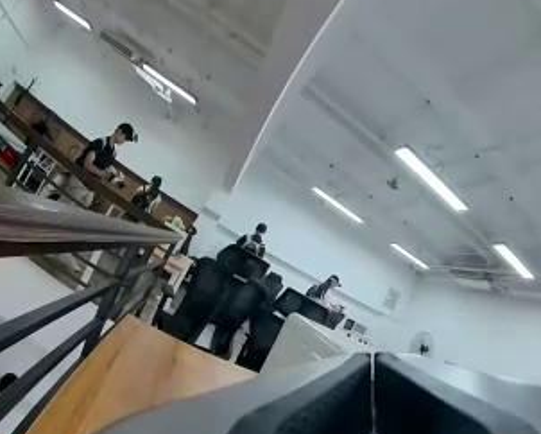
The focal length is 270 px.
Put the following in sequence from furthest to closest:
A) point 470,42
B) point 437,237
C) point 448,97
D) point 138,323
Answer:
point 437,237
point 448,97
point 470,42
point 138,323

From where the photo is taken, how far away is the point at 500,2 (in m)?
1.287

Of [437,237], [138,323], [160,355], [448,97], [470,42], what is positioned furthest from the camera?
[437,237]

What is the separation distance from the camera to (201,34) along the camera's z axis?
12.367 feet

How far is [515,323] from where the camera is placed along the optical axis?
327.7 centimetres

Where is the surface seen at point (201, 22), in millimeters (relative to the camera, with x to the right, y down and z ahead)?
(-1086, -2554, 3378)

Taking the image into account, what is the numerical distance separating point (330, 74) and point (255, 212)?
10.176 feet

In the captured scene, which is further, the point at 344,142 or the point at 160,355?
the point at 344,142

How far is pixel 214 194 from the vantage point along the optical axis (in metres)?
5.366

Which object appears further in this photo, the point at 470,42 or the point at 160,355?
the point at 470,42

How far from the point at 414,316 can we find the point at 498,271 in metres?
2.142

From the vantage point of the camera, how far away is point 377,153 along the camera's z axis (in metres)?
3.752

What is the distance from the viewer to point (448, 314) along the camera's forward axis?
4.478 metres

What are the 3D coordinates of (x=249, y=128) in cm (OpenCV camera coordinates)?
(-21.3, -81.3, 254.1)

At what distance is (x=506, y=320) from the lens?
135.72 inches

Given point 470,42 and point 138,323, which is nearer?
point 138,323

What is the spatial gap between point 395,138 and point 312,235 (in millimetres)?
2833

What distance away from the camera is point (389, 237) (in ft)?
17.888

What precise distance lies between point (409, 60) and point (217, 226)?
4401 millimetres

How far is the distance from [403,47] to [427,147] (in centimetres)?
149.9

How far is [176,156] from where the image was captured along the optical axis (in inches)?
210.07

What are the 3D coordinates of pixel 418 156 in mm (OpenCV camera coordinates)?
(1459, -640, 2424)

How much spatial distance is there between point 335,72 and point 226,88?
223.5 centimetres
